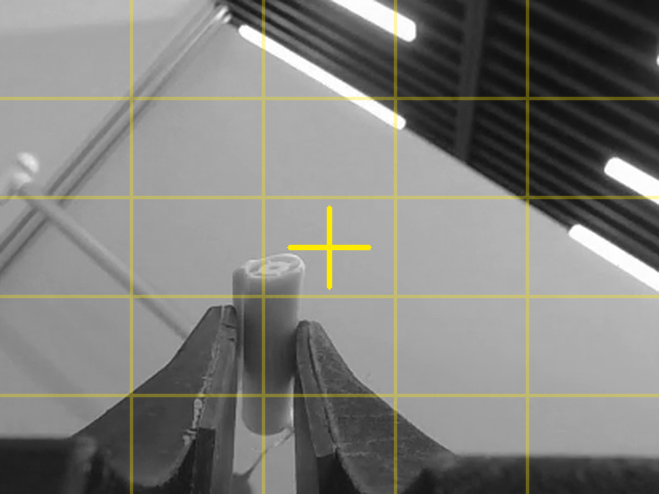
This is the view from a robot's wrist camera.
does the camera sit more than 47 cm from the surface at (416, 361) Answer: Yes.
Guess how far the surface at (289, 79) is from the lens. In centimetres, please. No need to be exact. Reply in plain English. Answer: Roughly 103 cm from the viewpoint.
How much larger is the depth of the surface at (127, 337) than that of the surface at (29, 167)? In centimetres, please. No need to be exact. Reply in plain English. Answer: 16 cm more distance.
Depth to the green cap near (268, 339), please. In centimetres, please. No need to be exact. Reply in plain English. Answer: That's 14 cm.
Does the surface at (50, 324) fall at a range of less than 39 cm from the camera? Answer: No.
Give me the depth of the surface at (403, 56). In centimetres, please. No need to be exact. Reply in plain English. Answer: It's about 339 cm away.
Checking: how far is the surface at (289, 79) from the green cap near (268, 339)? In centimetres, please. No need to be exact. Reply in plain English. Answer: 92 cm or so.
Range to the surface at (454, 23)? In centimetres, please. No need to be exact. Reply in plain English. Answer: It's about 294 cm away.
